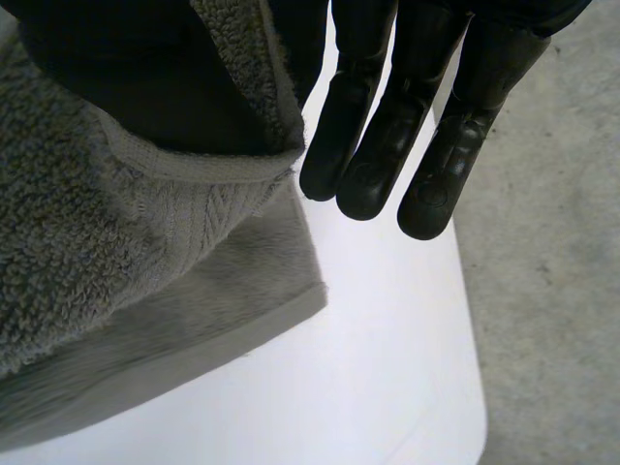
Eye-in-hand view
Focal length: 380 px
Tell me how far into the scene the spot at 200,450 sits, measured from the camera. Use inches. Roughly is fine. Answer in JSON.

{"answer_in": 8}

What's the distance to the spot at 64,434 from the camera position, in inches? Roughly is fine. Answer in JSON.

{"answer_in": 6}

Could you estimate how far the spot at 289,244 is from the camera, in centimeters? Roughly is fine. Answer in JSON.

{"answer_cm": 27}

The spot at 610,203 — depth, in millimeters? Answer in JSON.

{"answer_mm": 463}

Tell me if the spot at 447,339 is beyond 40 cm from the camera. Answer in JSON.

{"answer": true}

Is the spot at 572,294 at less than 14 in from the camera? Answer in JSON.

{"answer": false}

